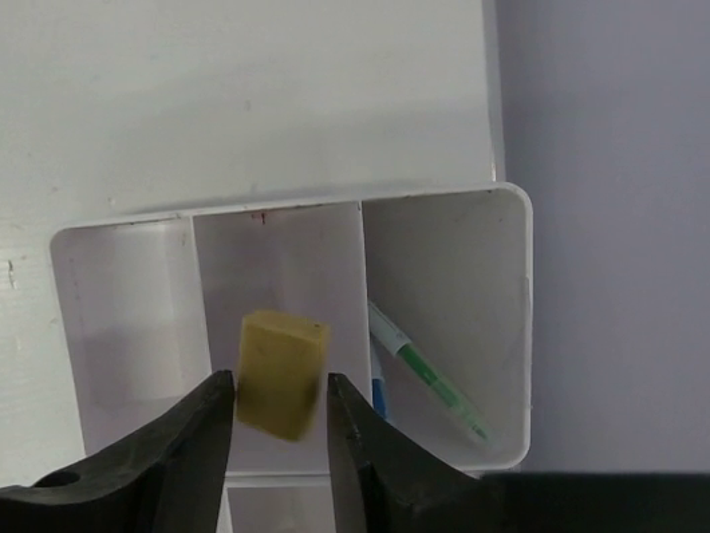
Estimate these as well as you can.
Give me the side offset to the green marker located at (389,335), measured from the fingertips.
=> About 4.2 cm right.
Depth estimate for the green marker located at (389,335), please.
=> Somewhere near 21.0 cm.
